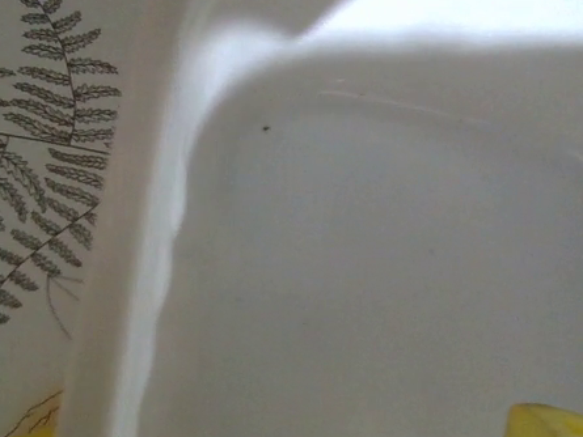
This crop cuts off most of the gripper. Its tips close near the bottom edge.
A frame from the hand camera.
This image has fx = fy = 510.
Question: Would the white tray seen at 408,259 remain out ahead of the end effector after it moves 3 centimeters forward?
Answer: Yes.

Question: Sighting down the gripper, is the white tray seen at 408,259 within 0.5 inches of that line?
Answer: No.

